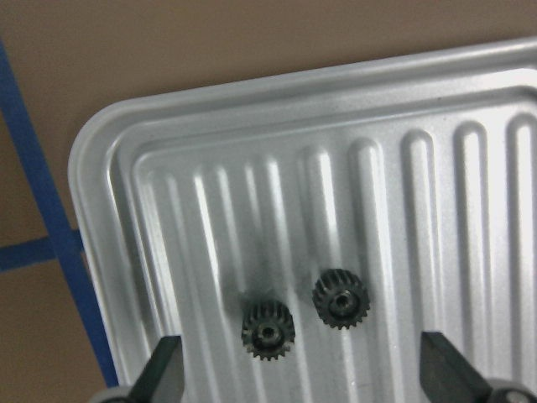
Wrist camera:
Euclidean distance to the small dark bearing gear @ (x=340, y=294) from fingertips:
2.7 centimeters
